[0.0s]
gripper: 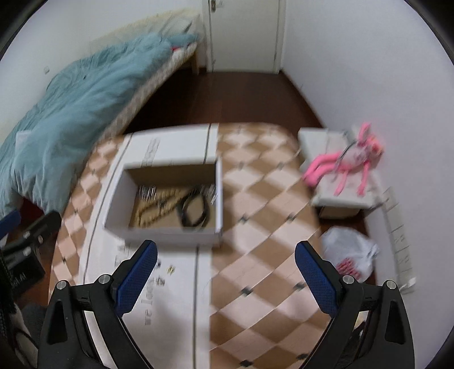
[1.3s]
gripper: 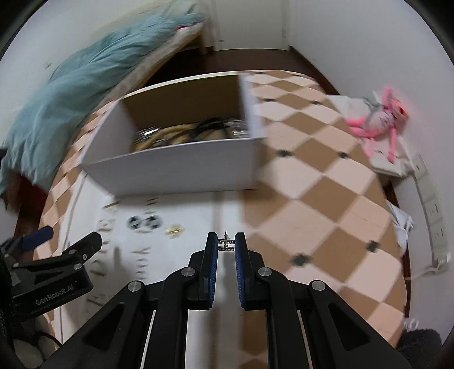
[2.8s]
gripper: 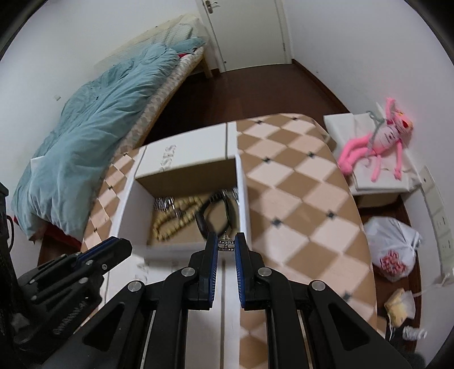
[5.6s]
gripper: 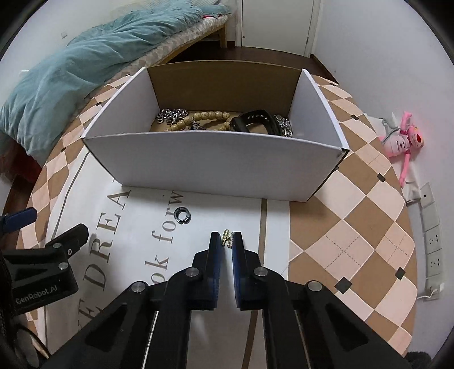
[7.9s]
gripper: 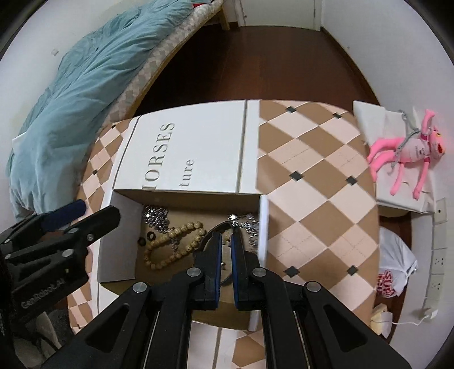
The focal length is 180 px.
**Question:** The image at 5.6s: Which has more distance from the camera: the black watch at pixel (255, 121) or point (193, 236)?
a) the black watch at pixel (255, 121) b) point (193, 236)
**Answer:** a

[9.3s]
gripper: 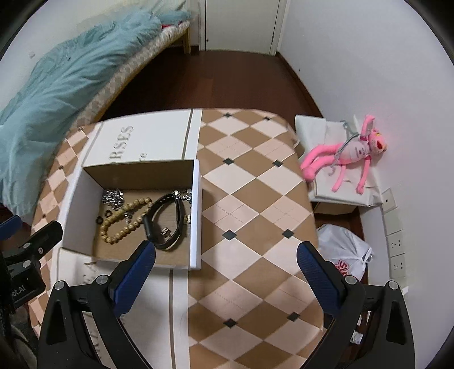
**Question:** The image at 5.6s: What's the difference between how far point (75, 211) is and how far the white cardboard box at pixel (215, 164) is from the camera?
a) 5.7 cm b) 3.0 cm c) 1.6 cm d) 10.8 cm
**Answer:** b

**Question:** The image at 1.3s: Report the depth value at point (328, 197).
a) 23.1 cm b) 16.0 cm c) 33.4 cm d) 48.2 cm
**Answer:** b

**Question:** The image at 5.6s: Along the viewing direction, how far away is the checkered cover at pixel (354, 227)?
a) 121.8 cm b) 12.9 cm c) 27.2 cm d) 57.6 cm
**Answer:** b

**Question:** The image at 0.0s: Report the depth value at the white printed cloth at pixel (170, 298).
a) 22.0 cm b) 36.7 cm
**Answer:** a

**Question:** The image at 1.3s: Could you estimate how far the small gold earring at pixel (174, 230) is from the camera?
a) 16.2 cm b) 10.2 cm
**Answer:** a

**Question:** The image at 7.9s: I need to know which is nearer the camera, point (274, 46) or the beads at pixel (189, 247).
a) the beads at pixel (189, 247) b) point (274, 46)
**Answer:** a

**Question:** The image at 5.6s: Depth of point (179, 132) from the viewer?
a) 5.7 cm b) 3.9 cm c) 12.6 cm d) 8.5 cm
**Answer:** d

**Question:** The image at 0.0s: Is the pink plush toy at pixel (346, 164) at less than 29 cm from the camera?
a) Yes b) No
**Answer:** b

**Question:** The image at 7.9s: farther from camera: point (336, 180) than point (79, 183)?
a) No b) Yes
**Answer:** a

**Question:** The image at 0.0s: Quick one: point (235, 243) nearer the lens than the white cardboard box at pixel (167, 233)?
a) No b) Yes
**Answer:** a

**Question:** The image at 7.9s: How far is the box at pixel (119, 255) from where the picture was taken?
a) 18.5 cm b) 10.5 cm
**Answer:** a

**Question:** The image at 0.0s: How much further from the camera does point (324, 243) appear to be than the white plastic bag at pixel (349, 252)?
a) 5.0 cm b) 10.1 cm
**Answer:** b

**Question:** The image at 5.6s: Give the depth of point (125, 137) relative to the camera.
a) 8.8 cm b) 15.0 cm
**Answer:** a

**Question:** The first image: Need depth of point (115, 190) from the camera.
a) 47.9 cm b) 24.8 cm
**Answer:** b

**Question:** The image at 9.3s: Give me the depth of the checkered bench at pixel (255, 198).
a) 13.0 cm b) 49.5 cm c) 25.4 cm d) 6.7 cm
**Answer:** c

